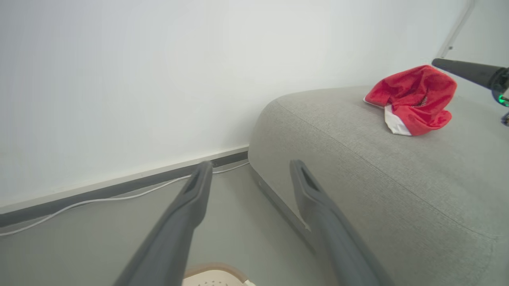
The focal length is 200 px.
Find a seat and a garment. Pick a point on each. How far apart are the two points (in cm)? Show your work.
Seat: at (358, 158), depth ≈ 36.9 cm
Garment: at (414, 99), depth ≈ 40.3 cm
Difference across the image ≈ 18.9 cm
Depth difference = 40.3 − 36.9 = 3.4 cm
Straight-line distance = √(difference across the image² + depth difference²) = √(18.9² + 3.4²) = 19.2 cm
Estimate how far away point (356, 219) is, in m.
0.36
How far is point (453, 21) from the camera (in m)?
1.10
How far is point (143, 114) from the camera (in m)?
0.52
